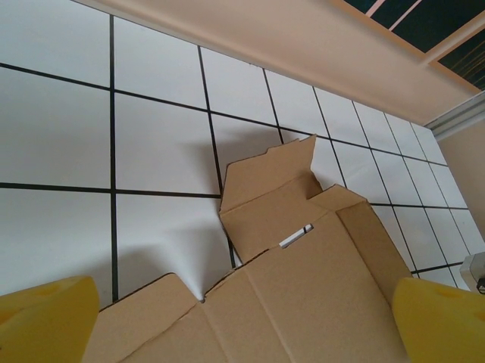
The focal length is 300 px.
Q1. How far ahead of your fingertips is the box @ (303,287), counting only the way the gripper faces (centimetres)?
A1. 14.9

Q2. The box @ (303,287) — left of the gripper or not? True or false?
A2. false

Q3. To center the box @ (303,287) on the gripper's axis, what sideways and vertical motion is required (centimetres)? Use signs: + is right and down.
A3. 5.9, 15.1

